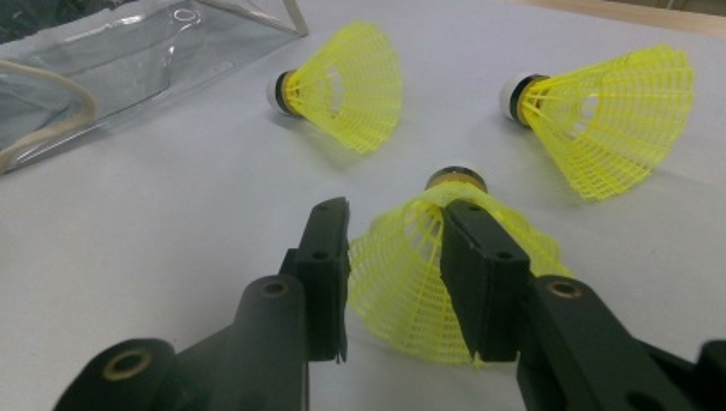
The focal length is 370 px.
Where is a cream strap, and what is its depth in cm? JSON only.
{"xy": [53, 131], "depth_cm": 23.0}
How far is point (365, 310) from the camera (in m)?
0.121
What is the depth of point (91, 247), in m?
0.177
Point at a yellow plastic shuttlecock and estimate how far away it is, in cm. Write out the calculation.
Pixel: (603, 112)
Endpoints: (591, 67), (618, 193)
Size in pixels = sqrt((618 - 591)^2 + (193 - 67)^2) = 129 px
Real size: about 5.9 cm
Depth = focal length * real size / size in pixels = 370 * 5.9 / 129 = 16.9 cm
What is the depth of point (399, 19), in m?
0.329
